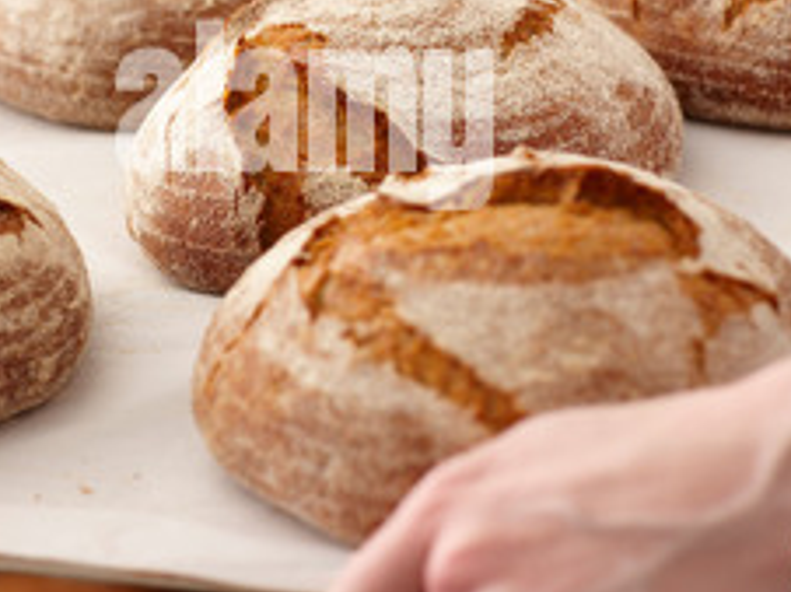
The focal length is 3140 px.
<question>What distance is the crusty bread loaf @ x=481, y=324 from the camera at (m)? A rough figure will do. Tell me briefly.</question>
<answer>1.3 meters from the camera.</answer>
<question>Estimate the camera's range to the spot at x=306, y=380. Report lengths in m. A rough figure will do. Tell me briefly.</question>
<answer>About 1.3 meters from the camera.</answer>
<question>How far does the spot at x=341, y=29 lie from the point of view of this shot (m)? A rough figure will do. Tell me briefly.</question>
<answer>I'd say 1.5 meters.</answer>
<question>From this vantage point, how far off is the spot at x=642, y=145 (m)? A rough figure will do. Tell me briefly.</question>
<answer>The spot at x=642, y=145 sits about 1.5 meters away.</answer>
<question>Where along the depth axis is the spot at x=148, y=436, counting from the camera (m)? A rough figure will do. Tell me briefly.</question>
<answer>1.3 meters.</answer>
